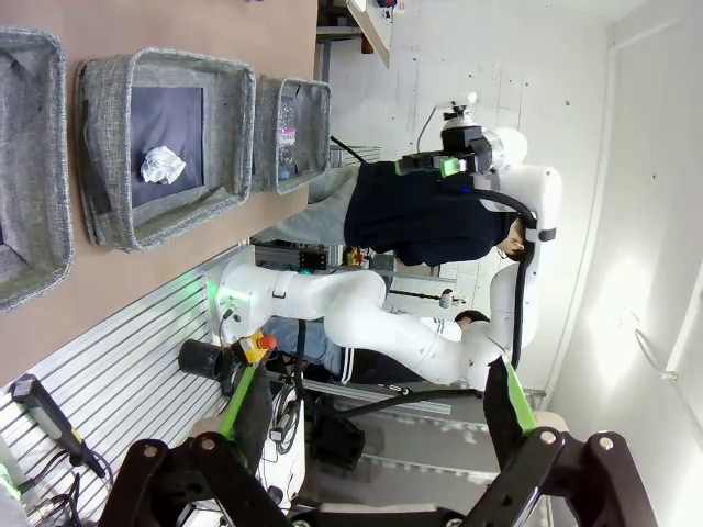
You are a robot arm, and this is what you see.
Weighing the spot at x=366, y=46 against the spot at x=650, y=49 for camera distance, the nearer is the spot at x=650, y=49.
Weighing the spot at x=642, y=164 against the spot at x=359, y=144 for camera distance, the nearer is the spot at x=642, y=164.
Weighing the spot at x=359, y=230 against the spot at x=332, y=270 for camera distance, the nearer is the spot at x=359, y=230.
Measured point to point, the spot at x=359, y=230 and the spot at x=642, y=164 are 7.7 feet apart.
